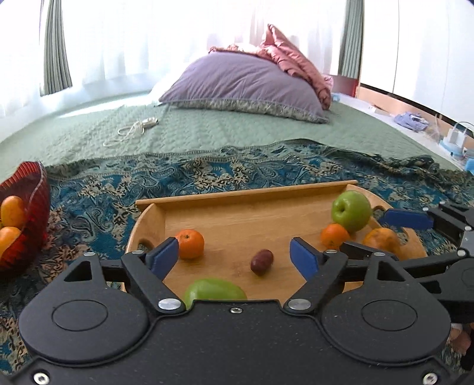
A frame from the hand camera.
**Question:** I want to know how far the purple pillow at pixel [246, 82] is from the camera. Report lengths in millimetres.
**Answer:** Maybe 789 millimetres.

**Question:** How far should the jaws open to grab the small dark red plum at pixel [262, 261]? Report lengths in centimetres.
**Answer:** The small dark red plum at pixel [262, 261]: about 3 centimetres.

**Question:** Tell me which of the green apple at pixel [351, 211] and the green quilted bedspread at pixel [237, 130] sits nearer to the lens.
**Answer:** Should be the green apple.

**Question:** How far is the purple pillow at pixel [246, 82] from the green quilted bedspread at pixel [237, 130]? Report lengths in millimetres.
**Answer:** Just about 278 millimetres.

